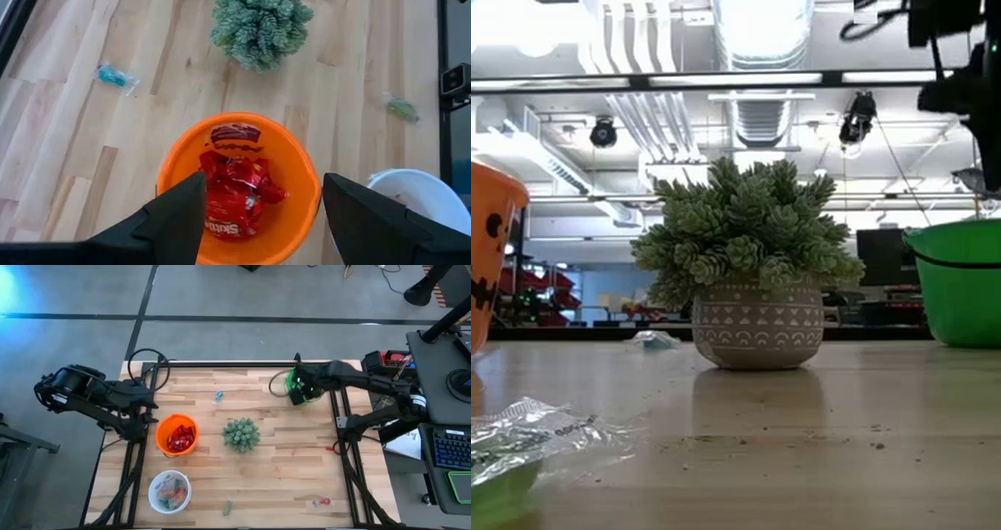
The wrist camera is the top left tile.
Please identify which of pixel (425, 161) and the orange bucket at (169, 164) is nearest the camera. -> the orange bucket at (169, 164)
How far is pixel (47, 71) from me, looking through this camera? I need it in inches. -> about 17.7 in
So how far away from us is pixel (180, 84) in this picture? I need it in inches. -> about 18.2 in
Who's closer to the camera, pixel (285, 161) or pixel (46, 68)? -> pixel (285, 161)
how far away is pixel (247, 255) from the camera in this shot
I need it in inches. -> about 12.0 in
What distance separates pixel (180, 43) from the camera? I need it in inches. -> about 19.0 in
